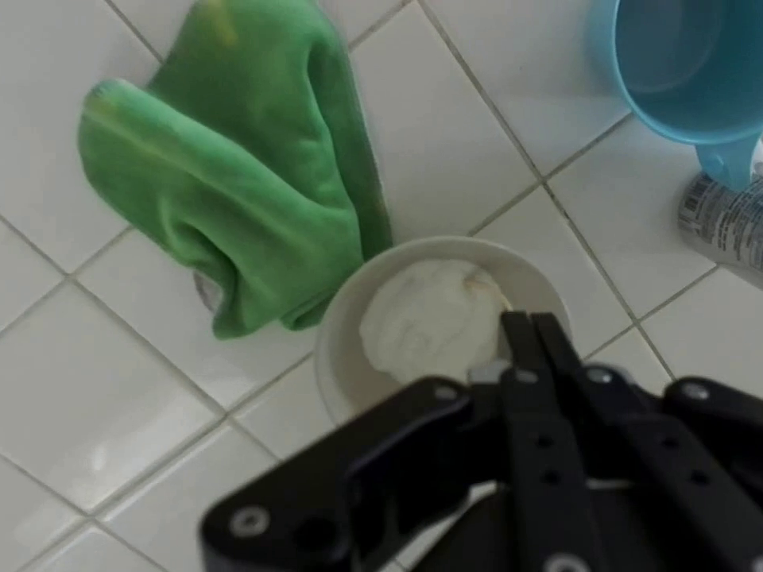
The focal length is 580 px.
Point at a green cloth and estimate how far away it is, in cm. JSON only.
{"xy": [228, 160], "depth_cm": 25.7}
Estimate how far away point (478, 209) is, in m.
0.314
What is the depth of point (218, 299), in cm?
29.2
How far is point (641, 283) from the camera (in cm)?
34.3
